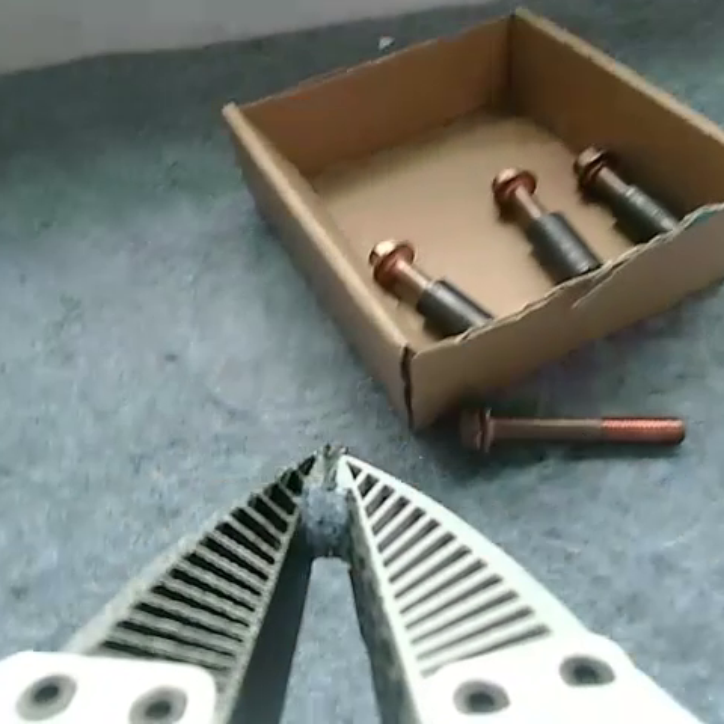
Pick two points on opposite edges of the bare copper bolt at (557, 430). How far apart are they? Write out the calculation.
Real size ≈ 7.4 cm
Edge pixels: (460, 430), (684, 430)
Apparent size = 684 − 460 = 224 px
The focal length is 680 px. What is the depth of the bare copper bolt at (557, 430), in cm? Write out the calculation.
Depth = focal length × real size ÷ apparent size = 680 × 7.4 ÷ 224 = 22.5 cm
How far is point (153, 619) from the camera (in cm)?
8.3
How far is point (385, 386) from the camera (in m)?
0.242
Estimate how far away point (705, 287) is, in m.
0.269
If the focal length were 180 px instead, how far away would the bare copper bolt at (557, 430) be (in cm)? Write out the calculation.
Depth = focal length × real size ÷ apparent size = 180 × 7.4 ÷ 224 = 5.9 cm
